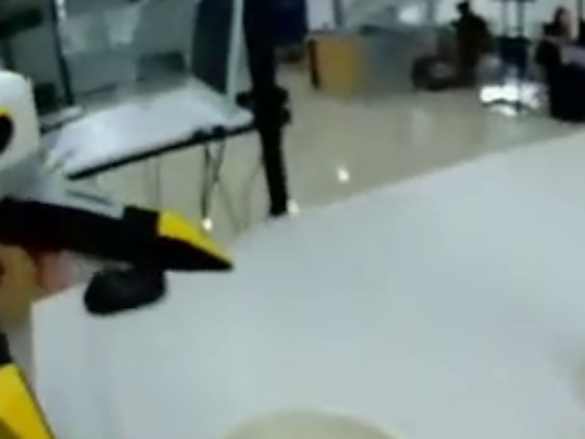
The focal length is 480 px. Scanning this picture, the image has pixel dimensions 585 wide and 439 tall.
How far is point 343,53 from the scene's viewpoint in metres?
5.043

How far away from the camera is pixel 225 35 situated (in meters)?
0.583

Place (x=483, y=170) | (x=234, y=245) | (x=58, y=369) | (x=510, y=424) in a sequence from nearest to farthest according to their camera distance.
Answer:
(x=510, y=424)
(x=58, y=369)
(x=234, y=245)
(x=483, y=170)

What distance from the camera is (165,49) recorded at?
559.2 centimetres

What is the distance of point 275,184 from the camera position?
0.799m

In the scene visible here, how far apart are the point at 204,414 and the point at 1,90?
269 millimetres

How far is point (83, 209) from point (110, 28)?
6042 mm

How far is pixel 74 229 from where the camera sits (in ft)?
0.859

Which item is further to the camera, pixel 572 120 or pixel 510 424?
pixel 572 120

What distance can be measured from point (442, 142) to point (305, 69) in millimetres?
2523

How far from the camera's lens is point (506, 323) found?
40.5cm

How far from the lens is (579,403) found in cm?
30.2

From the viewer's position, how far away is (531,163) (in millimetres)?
793

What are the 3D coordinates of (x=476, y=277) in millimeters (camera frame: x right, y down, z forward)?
(192, 58, 479)

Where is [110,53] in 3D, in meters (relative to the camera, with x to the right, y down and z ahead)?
(-2.231, -2.099, 5.491)

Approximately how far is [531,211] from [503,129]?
12.008 ft

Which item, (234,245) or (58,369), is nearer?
(58,369)

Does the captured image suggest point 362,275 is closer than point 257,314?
No

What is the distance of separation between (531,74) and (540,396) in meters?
5.138

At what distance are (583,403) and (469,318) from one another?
0.138 m

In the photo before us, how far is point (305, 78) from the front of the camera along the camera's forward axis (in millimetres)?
5595

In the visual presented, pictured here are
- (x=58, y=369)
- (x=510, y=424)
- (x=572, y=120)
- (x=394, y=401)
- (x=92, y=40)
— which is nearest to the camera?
(x=510, y=424)

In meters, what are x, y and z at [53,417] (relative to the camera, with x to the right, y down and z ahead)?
(-0.206, 0.162, 0.353)
